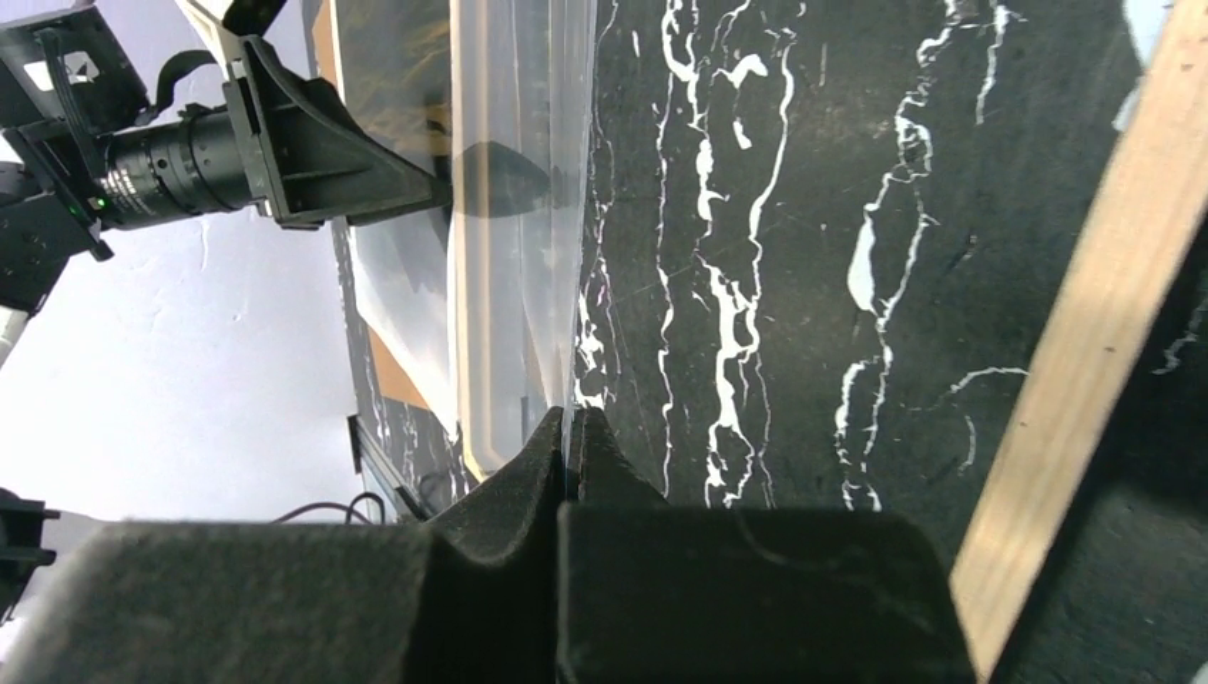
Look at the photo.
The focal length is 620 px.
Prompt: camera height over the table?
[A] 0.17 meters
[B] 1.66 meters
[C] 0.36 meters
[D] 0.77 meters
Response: A

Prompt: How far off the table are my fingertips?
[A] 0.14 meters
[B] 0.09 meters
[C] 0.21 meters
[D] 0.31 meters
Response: B

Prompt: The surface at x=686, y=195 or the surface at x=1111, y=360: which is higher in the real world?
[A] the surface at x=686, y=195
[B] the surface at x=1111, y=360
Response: B

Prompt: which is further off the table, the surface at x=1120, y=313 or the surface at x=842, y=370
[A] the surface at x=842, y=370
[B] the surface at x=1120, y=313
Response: B

